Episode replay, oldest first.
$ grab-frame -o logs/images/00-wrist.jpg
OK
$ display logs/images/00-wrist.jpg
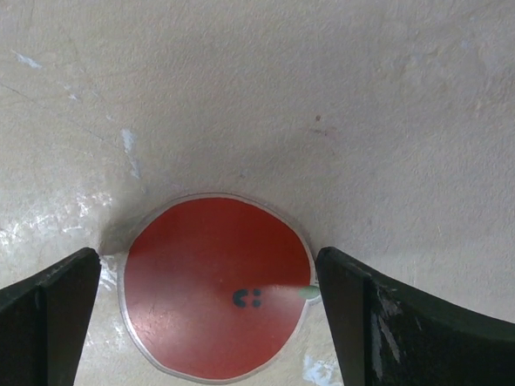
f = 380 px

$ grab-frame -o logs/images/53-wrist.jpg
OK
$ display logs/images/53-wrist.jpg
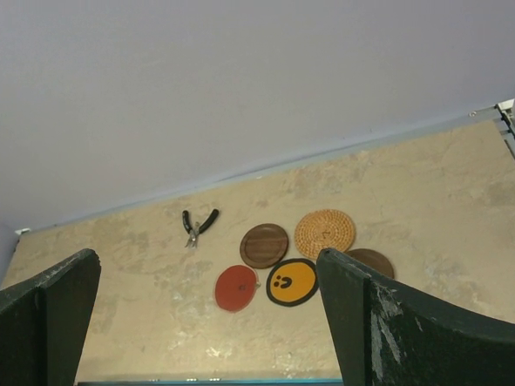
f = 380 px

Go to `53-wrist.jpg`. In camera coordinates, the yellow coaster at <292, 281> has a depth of 614 mm.
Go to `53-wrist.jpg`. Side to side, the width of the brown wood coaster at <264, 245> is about 90 mm.
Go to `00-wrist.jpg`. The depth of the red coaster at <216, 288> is 155 mm.
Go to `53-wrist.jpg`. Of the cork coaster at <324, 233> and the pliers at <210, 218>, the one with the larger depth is the pliers.
